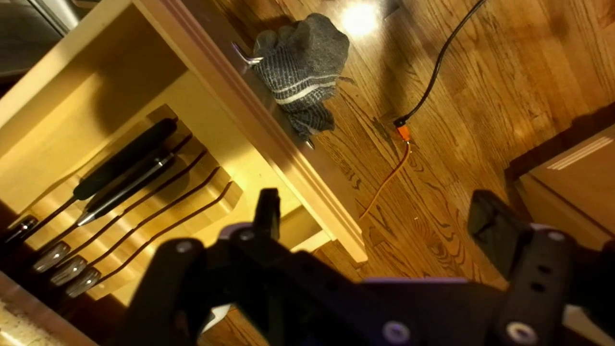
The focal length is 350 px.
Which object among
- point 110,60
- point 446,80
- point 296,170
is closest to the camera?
point 296,170

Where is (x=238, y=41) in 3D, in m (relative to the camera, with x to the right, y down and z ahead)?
(-0.071, -0.133, 0.353)

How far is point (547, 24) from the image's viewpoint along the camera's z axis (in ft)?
3.446

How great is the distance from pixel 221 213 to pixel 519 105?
111.7cm

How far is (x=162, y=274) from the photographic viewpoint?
3.76 inches

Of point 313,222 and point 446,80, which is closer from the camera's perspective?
point 313,222

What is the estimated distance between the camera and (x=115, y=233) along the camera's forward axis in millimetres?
413

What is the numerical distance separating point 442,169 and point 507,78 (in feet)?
1.154

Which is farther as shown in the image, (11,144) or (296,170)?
(11,144)

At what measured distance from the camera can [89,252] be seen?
0.411m

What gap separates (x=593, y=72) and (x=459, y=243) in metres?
0.711

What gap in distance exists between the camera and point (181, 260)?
0.101m

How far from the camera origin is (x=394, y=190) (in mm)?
1276

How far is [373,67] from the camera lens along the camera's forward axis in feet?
3.628

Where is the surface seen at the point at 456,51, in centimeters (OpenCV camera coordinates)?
(45.2, -37.7, 108.3)

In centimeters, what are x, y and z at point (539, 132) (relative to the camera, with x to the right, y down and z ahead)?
(76.9, -14.0, 118.0)

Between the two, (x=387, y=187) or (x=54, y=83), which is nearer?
(x=54, y=83)

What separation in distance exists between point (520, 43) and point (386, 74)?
1.339ft

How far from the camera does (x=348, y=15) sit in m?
1.045

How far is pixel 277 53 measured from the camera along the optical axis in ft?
1.045

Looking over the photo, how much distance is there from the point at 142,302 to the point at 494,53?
123.6 cm

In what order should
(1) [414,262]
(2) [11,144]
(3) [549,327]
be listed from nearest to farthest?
(3) [549,327] < (2) [11,144] < (1) [414,262]

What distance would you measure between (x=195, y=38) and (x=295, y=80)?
96 mm
